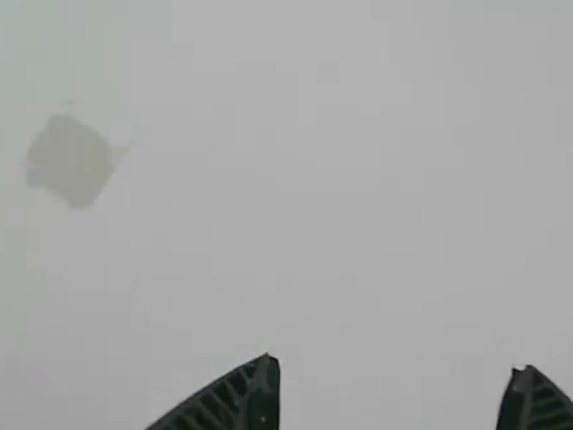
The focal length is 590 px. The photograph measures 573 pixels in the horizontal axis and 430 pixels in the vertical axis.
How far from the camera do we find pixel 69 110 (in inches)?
18.39

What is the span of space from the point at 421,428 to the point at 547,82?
1.060 ft

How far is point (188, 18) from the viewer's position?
1.534 feet

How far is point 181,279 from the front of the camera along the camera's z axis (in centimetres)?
49.6

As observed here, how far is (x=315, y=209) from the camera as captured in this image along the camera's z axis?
0.494m

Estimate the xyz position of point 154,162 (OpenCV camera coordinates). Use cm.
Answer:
(-10.4, -4.1, 47.9)

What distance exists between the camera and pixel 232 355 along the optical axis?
0.507 metres

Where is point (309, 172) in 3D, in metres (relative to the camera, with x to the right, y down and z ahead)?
(0.019, -0.035, 0.488)

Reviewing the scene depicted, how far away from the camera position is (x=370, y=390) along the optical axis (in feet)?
1.699

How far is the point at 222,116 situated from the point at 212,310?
16.2 cm

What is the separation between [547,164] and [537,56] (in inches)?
3.52

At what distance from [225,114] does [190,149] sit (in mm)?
40

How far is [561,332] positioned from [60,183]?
44.3 cm

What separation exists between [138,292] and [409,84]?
28.1 centimetres

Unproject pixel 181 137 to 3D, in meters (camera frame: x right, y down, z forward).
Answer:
(-0.083, -0.061, 0.479)

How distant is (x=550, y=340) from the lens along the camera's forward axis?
0.510 meters

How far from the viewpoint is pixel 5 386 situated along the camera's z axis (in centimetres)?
49.2

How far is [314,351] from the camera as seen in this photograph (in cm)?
51.1
